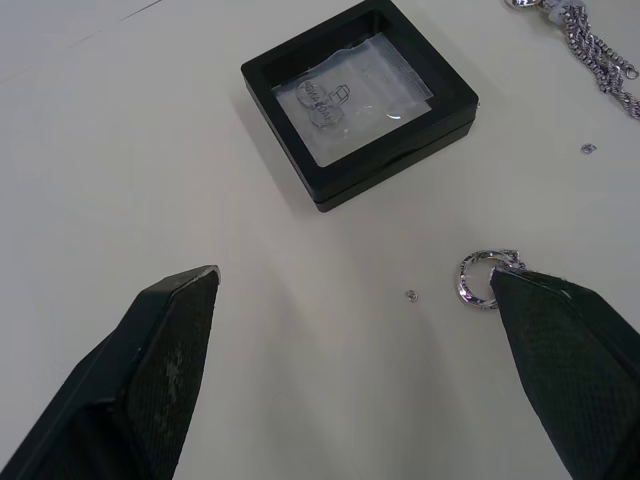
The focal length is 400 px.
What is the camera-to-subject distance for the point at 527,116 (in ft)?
0.50

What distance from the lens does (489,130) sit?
0.507ft

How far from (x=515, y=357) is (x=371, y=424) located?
2.10 inches

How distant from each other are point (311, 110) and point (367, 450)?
0.13 m

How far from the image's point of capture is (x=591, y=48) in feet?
0.52

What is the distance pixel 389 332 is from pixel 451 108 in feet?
0.27

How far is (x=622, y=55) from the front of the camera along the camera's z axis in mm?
156

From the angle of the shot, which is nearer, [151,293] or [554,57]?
[151,293]

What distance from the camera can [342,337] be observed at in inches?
5.25

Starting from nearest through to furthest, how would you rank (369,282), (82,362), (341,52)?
(82,362), (369,282), (341,52)

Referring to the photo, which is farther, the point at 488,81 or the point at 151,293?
the point at 488,81

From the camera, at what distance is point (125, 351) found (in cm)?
6.1

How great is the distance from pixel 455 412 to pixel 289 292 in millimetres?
66

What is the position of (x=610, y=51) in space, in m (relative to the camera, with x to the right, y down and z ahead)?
(0.116, -0.075, 0.156)

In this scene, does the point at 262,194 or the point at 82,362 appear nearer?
the point at 82,362

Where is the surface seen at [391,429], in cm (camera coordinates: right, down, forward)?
(2.2, 5.8, 12.0)

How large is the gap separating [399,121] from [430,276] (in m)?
0.06

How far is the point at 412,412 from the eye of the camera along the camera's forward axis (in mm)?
121

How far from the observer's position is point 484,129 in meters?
0.15

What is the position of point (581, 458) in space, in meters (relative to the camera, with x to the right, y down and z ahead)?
(0.045, 0.037, 0.067)

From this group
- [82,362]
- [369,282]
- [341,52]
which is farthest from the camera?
[341,52]

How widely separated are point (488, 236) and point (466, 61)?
81 mm

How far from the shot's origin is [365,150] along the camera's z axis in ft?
0.46
